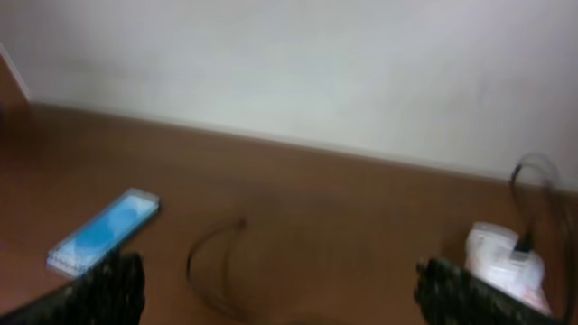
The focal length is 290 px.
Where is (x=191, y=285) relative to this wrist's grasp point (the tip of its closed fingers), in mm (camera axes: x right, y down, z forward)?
(-124, 129, 289)

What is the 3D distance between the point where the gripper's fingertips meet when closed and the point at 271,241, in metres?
0.364

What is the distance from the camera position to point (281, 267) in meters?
0.408

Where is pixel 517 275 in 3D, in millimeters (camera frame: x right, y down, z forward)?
(266, 132, 333)

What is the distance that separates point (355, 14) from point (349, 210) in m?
0.341

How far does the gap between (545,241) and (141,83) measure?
883 mm

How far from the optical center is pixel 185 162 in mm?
629

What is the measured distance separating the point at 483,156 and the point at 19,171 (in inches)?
36.95

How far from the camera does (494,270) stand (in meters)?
0.339

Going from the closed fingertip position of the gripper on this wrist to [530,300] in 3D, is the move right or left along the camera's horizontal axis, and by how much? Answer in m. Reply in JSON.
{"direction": "right", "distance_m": 0.284}

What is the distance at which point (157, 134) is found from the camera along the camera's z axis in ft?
2.407

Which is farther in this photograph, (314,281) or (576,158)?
(576,158)

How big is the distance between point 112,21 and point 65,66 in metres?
0.245

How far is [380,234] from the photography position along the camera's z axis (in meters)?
0.460

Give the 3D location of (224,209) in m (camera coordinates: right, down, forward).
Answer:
(-0.107, 0.084, 0.505)

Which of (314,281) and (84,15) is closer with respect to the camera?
(314,281)

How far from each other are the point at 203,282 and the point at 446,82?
0.516 metres

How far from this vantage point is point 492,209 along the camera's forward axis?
0.505 metres

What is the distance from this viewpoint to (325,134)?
2.144 ft

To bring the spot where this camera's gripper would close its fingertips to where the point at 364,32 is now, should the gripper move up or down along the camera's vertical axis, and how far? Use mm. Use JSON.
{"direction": "up", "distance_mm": 265}

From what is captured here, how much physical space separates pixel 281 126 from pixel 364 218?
295 mm

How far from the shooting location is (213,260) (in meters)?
0.418

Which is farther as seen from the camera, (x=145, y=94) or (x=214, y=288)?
(x=145, y=94)

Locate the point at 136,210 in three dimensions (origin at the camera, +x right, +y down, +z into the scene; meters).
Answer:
(-0.252, 0.083, 0.492)

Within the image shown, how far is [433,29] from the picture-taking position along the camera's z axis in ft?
1.586

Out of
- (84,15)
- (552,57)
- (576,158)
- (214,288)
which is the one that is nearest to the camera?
(214,288)

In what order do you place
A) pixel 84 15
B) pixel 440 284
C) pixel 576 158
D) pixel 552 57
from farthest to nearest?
pixel 84 15 > pixel 576 158 > pixel 552 57 > pixel 440 284
